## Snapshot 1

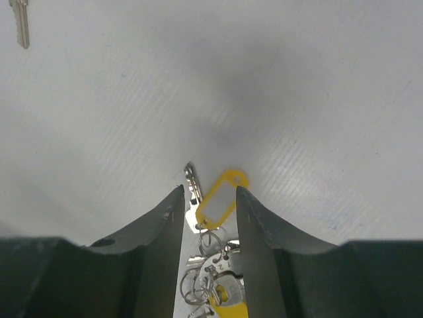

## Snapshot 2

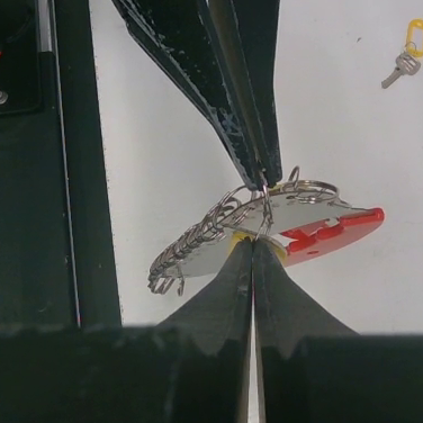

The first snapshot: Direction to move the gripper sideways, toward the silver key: left.
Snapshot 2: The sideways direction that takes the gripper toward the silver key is right.
